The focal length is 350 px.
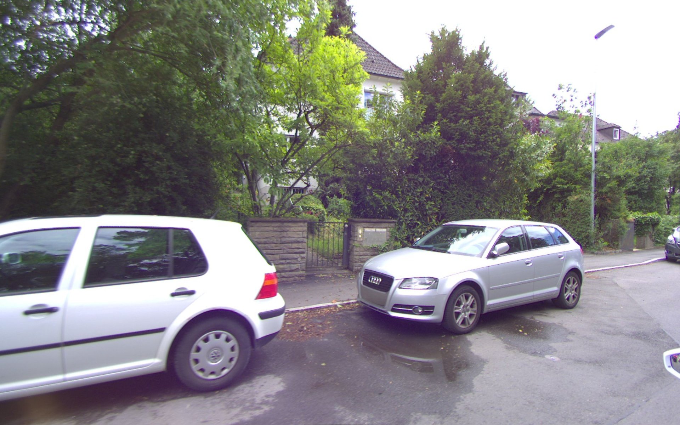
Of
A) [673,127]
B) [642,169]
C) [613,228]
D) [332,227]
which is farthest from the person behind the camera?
[673,127]

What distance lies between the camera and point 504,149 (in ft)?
29.3

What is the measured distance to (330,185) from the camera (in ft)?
50.6

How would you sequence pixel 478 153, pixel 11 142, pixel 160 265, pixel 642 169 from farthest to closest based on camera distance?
pixel 642 169, pixel 478 153, pixel 11 142, pixel 160 265

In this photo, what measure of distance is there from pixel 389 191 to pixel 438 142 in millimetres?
1741

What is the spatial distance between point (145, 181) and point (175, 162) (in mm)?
782

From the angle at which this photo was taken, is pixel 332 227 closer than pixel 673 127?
Yes

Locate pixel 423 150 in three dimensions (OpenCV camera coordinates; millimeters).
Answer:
(2002, -1532, 8592)

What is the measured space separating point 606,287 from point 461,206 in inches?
136

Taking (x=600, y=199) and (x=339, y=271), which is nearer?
(x=339, y=271)

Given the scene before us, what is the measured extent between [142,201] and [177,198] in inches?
21.7

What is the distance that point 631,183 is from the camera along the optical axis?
818 inches

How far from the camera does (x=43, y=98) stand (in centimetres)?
730

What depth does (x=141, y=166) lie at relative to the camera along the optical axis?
600 cm

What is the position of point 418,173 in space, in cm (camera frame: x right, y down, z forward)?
(185, -97, 851)

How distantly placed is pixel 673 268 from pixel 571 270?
22.0ft

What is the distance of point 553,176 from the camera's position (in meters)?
14.2

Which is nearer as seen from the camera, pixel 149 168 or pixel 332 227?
pixel 149 168

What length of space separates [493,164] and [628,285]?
3.88 m

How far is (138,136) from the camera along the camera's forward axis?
18.8 ft

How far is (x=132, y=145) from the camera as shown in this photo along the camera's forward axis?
5764mm

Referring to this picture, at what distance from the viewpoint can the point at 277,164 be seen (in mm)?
6865

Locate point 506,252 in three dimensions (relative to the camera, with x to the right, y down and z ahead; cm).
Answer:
(234, 52, 497)
